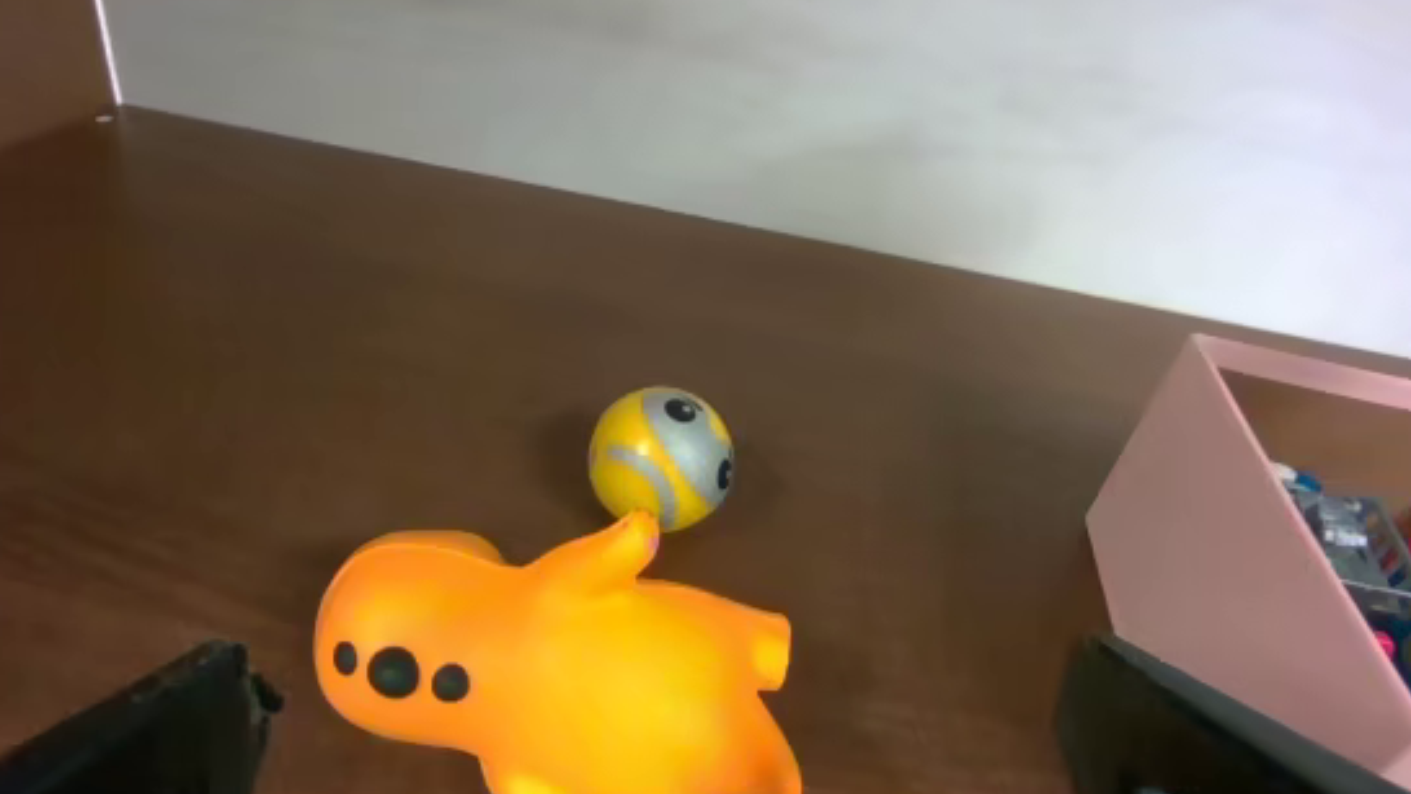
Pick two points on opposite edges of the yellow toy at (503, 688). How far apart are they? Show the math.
Real size ≈ 12.4 cm
Endpoints: (332, 703), (785, 665)
Size in pixels = √((785 − 332)² + (703 − 665)²) = 455 px
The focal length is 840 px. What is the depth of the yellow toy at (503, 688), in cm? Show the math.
Depth = focal length × real size ÷ size in pixels = 840 × 12.4 ÷ 455 = 22.9 cm
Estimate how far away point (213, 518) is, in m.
0.32
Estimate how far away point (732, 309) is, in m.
0.52
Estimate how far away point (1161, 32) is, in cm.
50.3
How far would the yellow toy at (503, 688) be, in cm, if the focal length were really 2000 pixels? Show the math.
Depth = focal length × real size ÷ size in pixels = 2000 × 12.4 ÷ 455 = 54.5 cm
